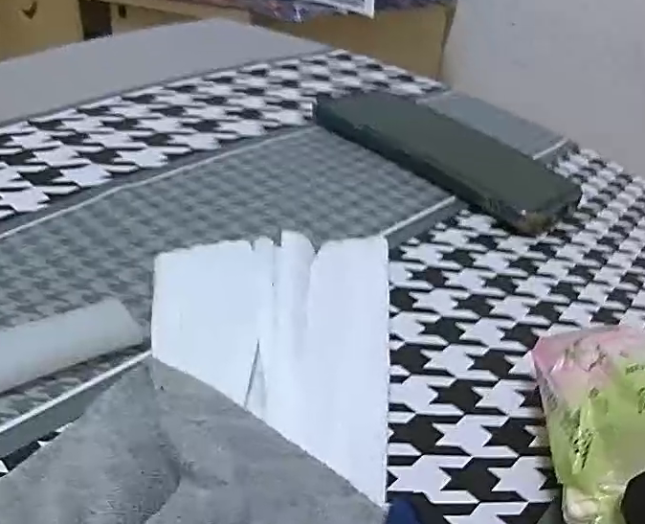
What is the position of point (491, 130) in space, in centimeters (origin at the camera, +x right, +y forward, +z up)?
(12.6, 41.3, 9.6)

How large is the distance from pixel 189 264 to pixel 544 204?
186 millimetres

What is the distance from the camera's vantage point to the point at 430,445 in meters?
0.171

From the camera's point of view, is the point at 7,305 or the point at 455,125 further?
the point at 455,125

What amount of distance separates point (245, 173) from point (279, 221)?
4.9cm

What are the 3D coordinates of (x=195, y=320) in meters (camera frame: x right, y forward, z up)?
(-0.042, 0.194, -0.020)

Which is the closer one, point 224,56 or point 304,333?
point 304,333

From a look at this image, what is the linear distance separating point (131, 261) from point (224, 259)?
0.039 metres

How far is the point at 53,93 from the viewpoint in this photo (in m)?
0.385

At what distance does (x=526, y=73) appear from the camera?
1062mm

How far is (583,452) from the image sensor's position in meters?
0.144

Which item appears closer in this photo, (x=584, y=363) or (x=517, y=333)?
(x=584, y=363)

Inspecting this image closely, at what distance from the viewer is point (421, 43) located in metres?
1.065

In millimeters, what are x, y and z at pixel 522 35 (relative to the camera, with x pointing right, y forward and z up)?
(401, 1035, 434)

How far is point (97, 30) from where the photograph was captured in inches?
39.26

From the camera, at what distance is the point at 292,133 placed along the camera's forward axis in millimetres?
352

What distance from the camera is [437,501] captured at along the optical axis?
6.07 inches

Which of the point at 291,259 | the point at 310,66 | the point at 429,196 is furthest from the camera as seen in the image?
the point at 310,66

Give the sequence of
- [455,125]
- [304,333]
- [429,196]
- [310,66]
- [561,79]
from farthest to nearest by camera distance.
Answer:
1. [561,79]
2. [310,66]
3. [455,125]
4. [429,196]
5. [304,333]

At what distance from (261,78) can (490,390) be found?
325 millimetres

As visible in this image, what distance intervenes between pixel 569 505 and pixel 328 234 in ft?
0.512

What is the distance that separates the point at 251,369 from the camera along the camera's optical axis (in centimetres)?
17.7

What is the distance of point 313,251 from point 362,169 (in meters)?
0.110
